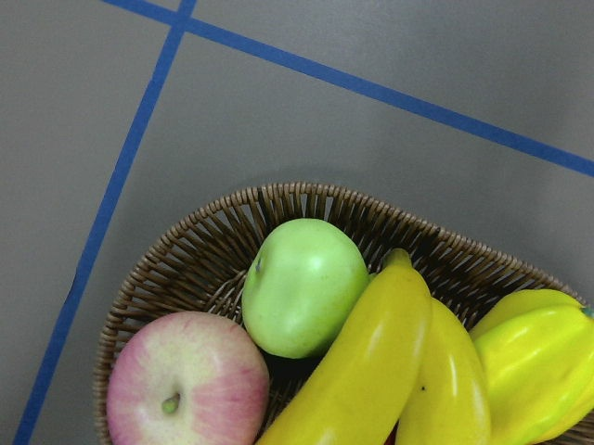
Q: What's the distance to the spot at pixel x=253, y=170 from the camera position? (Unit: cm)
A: 28.7
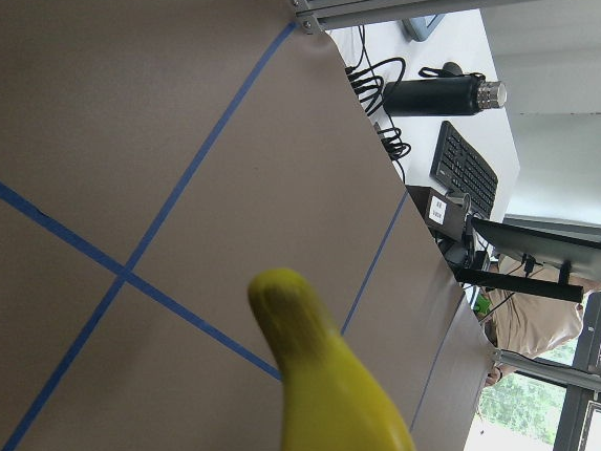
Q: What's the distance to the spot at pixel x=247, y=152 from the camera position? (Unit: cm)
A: 56.9
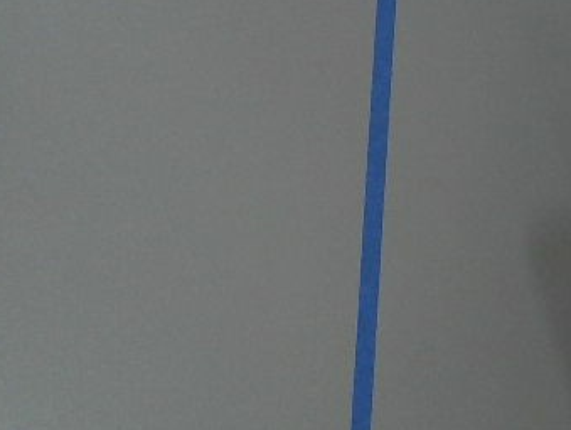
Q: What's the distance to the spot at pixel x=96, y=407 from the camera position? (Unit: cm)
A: 40.7
